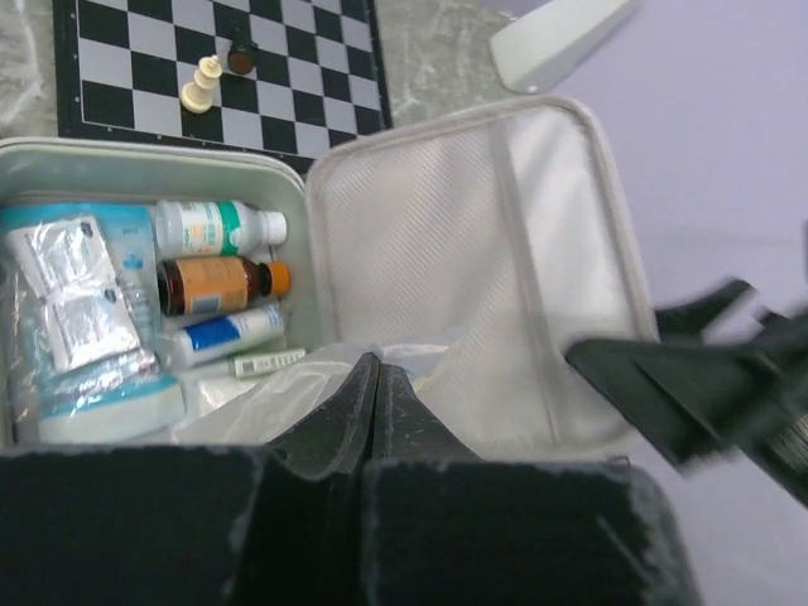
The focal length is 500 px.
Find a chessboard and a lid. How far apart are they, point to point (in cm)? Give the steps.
Chessboard: at (312, 94), depth ≈ 50.1 cm
Lid: at (477, 221), depth ≈ 34.0 cm
Offset in the image plane ≈ 21.3 cm
Depth offset = 50.1 - 34.0 = 16.1 cm
Total distance = √(offset in the image plane² + depth offset²) = √(21.3² + 16.1²) = 26.7 cm
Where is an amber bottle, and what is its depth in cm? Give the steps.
Pixel: (208, 284)
Edges: (159, 288), (289, 281)
Apparent size = √((289 - 159)² + (288 - 281)²) = 130 px
Physical size ≈ 10.1 cm
Depth = focal length · physical size / apparent size = 500 · 10.1 / 130 = 38.8 cm
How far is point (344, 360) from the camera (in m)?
0.18
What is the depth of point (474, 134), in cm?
36.0
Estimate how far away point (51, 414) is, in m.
0.33
